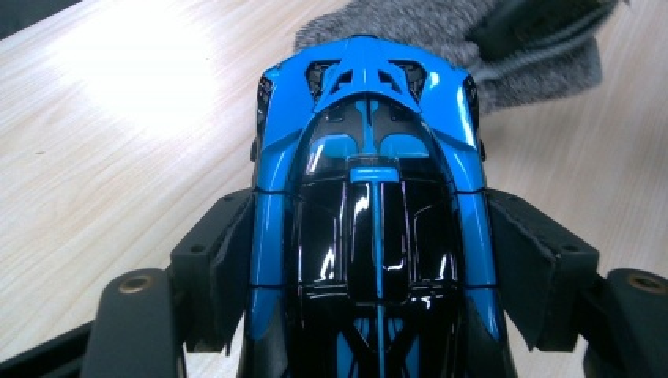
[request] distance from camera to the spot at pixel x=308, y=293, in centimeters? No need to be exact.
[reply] about 8 centimeters
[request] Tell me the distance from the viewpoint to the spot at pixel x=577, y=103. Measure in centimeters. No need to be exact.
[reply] about 24 centimeters
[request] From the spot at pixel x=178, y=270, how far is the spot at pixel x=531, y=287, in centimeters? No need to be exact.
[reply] about 7 centimeters
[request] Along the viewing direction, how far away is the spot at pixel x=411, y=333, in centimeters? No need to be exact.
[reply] about 7 centimeters
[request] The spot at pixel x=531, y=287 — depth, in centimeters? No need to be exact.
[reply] about 7 centimeters
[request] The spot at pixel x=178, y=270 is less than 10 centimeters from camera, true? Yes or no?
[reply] yes
